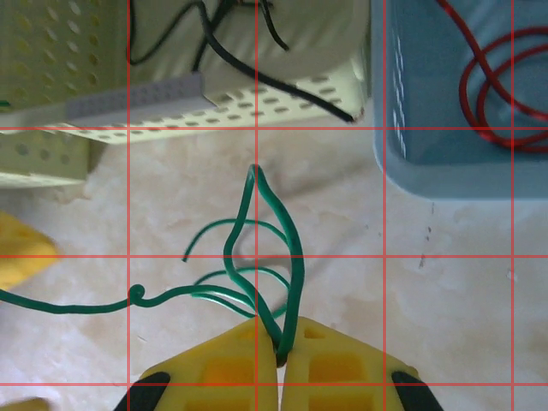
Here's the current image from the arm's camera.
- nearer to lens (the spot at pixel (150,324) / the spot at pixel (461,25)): The spot at pixel (461,25).
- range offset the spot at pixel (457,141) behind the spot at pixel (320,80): 4.9 cm.
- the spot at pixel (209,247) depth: 22.3 cm.
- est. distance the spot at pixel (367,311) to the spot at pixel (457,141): 10.0 cm.
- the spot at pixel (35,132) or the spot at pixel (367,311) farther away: The spot at pixel (35,132).
